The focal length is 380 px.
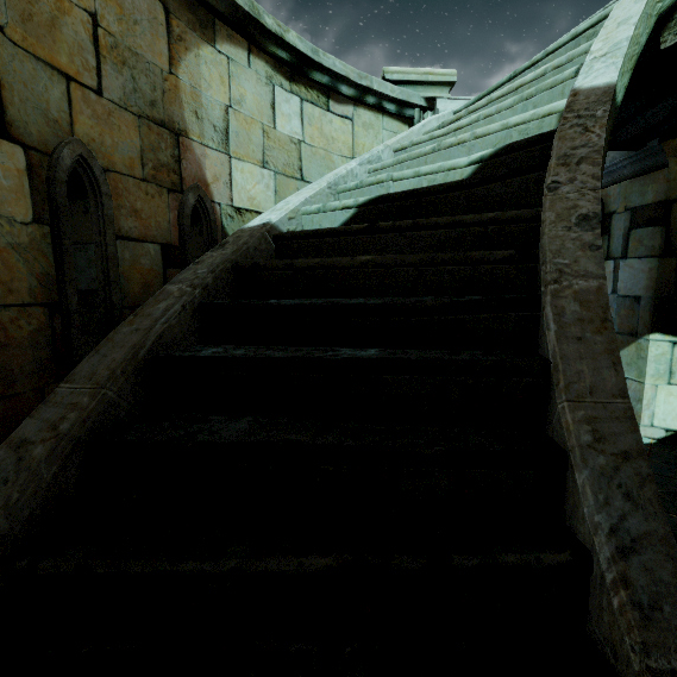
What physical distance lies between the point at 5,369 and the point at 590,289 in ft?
8.85

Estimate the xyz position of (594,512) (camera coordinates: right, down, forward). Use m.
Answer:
(0.89, 0.61, 1.28)

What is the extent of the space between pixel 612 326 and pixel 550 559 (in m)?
0.99

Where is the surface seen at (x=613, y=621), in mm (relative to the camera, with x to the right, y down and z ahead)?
(882, 907, 1170)

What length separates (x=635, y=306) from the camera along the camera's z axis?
18.2 ft

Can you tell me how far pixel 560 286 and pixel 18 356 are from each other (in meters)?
2.57

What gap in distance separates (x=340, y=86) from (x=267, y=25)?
1.03 m

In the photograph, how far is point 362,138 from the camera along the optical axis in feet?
14.8

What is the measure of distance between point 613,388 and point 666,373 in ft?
17.1

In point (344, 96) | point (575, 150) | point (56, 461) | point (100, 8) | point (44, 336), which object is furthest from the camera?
point (344, 96)

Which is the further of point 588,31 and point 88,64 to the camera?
point 588,31

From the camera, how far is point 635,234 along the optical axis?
18.2 feet

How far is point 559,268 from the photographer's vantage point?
1811 mm

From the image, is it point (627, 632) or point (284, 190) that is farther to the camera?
point (284, 190)

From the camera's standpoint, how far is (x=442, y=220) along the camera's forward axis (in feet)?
7.94

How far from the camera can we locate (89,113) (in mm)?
2246

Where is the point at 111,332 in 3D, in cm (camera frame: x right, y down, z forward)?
(-126, -3, 217)

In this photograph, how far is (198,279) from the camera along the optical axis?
2533 millimetres

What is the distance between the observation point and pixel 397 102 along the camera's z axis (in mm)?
4656

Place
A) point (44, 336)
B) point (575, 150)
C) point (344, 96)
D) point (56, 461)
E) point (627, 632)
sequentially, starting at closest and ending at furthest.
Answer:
point (627, 632)
point (56, 461)
point (44, 336)
point (575, 150)
point (344, 96)

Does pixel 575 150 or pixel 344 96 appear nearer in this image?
pixel 575 150

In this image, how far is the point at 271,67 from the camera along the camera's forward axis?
364 cm

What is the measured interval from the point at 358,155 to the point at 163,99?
7.68 ft
